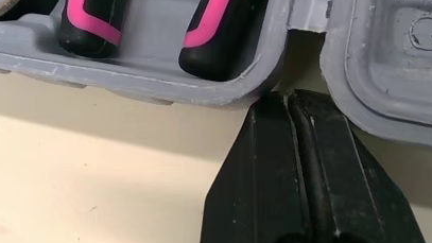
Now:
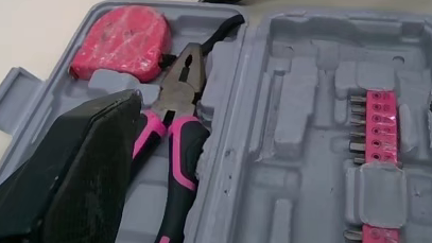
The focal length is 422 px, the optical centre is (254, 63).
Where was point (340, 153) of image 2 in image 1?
out of view
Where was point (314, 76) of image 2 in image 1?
out of view
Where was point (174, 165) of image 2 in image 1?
out of view
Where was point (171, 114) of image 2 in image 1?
out of view
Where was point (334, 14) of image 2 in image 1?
out of view
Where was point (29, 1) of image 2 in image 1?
out of view
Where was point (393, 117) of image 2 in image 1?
out of view
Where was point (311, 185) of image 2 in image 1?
out of view
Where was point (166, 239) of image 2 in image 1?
out of view
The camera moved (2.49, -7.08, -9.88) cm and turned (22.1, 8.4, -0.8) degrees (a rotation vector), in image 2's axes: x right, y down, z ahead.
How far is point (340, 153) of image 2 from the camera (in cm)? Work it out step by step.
Match in image 1: out of view, so can't triangulate
Estimated depth ≈ 23.0 cm
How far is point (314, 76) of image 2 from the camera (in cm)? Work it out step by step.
Match in image 1: out of view, so can't triangulate
Estimated depth ≈ 24.8 cm
